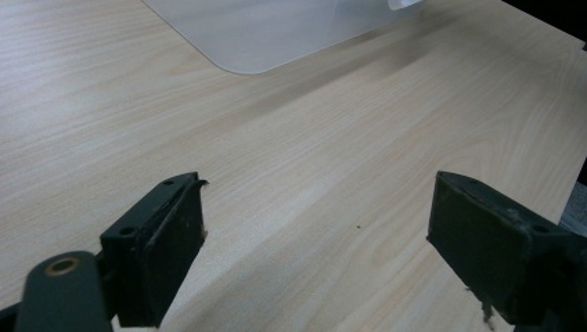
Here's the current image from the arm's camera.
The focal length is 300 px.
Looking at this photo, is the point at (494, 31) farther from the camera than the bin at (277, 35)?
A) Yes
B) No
A) Yes
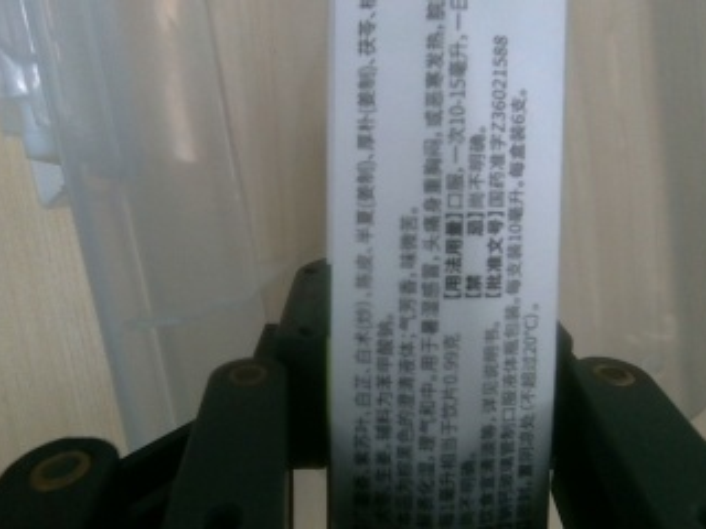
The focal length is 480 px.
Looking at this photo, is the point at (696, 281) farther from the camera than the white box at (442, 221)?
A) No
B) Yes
B) Yes
